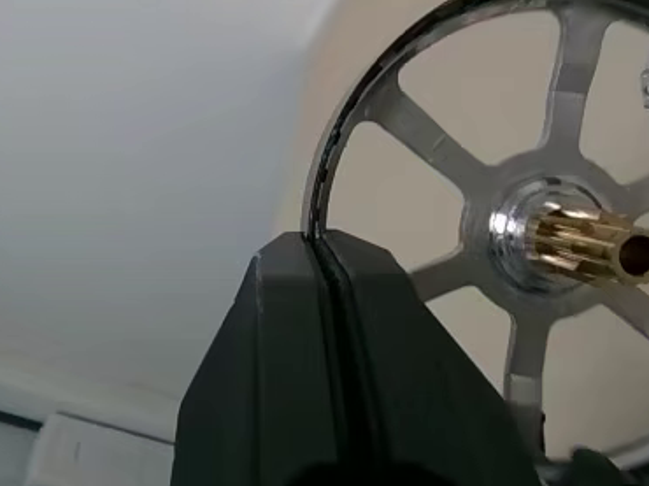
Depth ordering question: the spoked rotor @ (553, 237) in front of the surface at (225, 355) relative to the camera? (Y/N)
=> N
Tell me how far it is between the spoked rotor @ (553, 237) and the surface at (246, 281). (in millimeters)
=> Roughly 45 millimeters
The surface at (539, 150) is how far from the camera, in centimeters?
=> Roughly 10.9 centimeters
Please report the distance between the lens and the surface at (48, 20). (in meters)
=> Roughly 0.767 meters
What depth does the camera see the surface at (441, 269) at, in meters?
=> Roughly 0.112 meters
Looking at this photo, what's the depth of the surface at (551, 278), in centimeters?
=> Roughly 10.4 centimeters
